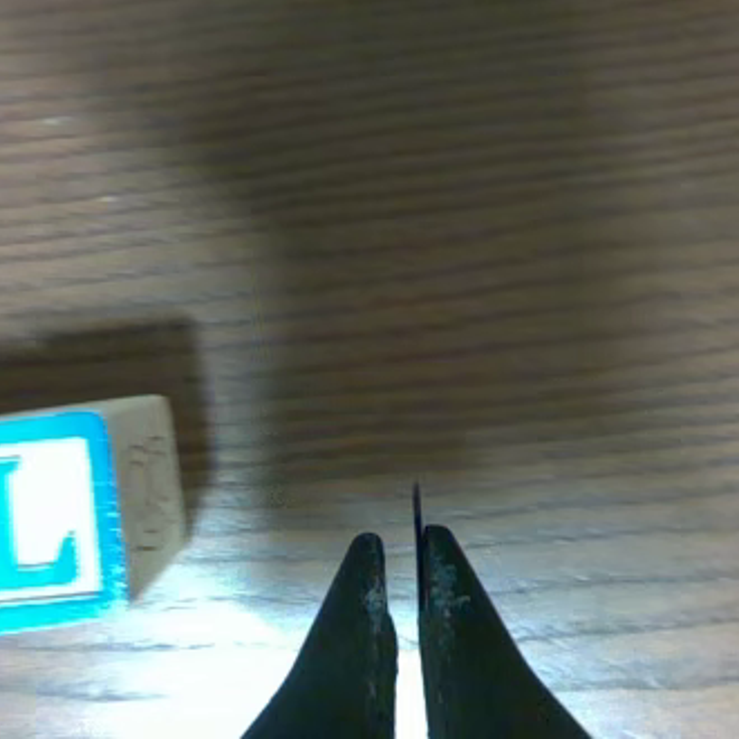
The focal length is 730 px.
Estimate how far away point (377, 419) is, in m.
0.131
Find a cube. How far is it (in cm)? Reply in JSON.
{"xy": [43, 489], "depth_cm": 10.1}
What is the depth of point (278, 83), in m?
0.132
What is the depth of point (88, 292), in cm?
13.1
